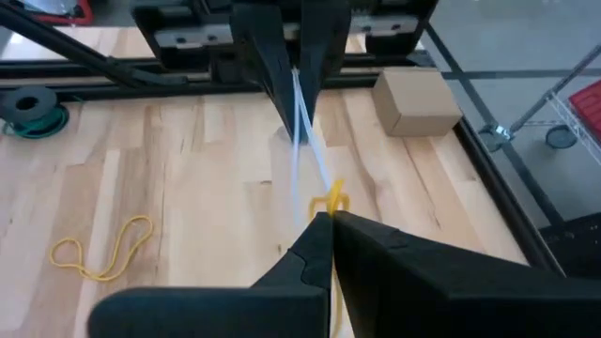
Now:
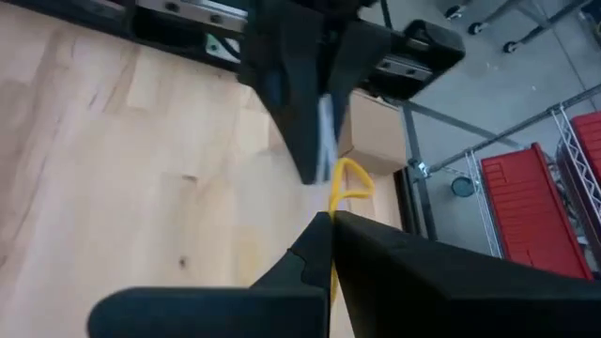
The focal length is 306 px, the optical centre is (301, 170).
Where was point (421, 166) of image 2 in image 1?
[499, 130]
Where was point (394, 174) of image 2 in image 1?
[455, 132]
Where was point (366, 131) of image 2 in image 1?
[409, 98]
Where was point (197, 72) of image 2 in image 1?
[250, 101]
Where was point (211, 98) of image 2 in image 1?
[266, 116]
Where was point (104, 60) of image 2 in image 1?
[182, 115]
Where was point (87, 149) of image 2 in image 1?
[188, 180]
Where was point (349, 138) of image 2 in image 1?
[393, 107]
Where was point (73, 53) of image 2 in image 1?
[161, 117]
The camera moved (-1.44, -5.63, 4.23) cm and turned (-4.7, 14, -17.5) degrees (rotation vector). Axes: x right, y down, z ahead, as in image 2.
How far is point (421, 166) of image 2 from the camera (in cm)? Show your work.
Same point in image 1: (499, 130)
Lens distortion: small
Corrected for the turn = (499, 130) rotated by (4.7, -14, 17.5) degrees = (413, 155)
Parallax in y = 155 - 166 = -11 px
Pixels from centre = 155 - 170 = -15 px
Depth = (focal length * move down - pixels from centre * move ahead) / parallax = (306 * (-5.63) - (-15) * 4.23) / (-11) = (-1722.78 - (-63.45)) / (-11) = -1659.33 / (-11) = 150.8 cm
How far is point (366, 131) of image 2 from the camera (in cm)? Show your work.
Same point in image 1: (409, 98)
Lens distortion: small
Corrected for the turn = (409, 98) rotated by (4.7, -14, 17.5) degrees = (352, 100)
Parallax in y = 100 - 131 = -31 px
Pixels from centre = 100 - 170 = -70 px
Depth = (focal length * move down - pixels from centre * move ahead) / parallax = (306 * (-5.63) - (-70) * 4.23) / (-31) = (-1722.78 - (-296.1)) / (-31) = -1426.68 / (-31) = 46.0 cm
